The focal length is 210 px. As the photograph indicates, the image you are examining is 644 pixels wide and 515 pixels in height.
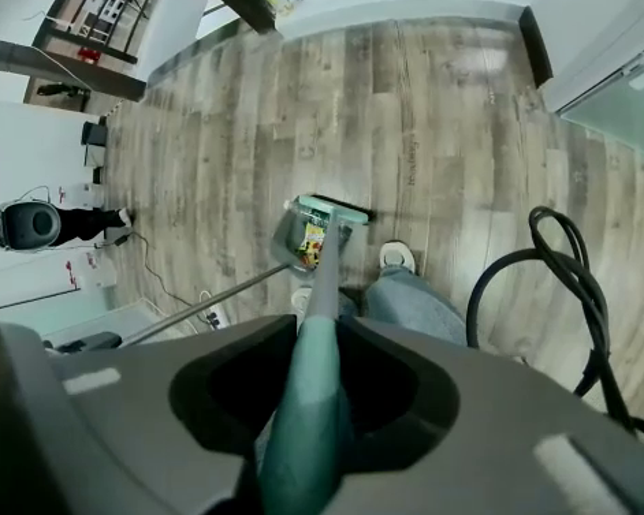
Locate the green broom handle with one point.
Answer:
(302,424)

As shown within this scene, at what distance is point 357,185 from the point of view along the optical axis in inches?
28.13

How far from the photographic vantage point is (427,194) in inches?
25.11

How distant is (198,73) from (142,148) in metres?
0.84

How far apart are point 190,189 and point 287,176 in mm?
682

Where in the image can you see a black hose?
[572,282]

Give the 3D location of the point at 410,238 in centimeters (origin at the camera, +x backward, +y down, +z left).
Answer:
(-69.6, -6.0, -31.2)

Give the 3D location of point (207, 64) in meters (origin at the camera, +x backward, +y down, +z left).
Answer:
(-0.821, -1.137, 0.715)

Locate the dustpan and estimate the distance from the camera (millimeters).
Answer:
[294, 238], 848 millimeters

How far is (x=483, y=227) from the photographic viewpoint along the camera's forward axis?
597 mm

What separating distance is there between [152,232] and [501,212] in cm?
205.4

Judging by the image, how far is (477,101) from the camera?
482 millimetres

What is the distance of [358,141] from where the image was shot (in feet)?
2.20

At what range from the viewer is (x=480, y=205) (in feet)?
1.91

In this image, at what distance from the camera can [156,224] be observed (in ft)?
4.20

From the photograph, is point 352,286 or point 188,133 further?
point 188,133

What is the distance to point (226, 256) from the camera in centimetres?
104.4

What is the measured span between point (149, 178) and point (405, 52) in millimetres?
1804

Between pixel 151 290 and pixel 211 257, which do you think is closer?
pixel 211 257

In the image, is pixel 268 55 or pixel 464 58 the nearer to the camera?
pixel 464 58
